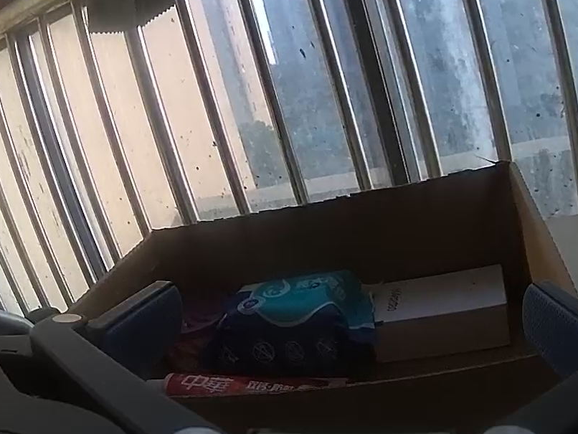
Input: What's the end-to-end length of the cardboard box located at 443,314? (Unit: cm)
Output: 8.4 centimetres
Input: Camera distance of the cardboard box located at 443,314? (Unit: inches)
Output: 12.7 inches
